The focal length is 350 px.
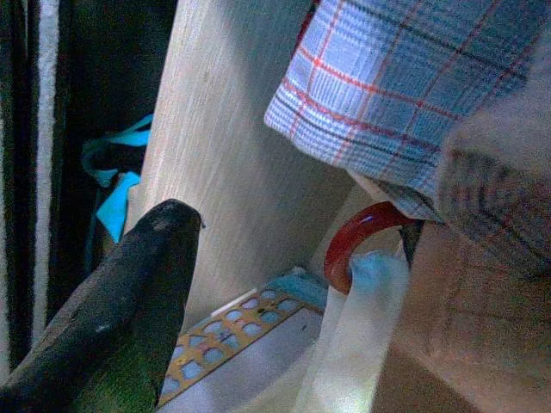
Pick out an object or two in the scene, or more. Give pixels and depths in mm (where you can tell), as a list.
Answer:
- wooden partition (232, 156): 394 mm
- red ring (362, 237)

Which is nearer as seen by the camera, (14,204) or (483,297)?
(483,297)

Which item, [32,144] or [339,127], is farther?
[32,144]

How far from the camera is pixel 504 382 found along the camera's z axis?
0.074m

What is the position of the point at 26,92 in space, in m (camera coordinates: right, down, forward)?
(-0.183, -0.081, 0.255)

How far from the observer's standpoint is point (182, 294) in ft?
0.269

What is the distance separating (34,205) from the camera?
1.024ft

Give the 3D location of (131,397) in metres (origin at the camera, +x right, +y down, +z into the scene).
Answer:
(-0.025, 0.034, 0.061)

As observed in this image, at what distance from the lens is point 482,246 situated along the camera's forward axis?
0.231ft

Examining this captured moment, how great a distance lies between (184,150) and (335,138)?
310 mm

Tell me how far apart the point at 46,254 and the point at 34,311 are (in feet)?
0.280

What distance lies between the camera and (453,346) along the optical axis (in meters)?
0.073

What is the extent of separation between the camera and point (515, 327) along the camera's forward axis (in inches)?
2.96

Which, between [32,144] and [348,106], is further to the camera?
[32,144]

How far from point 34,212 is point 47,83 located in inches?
4.94

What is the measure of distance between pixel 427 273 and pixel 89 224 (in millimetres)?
462

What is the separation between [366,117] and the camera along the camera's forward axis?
0.070 m

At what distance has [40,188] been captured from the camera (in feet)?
1.000
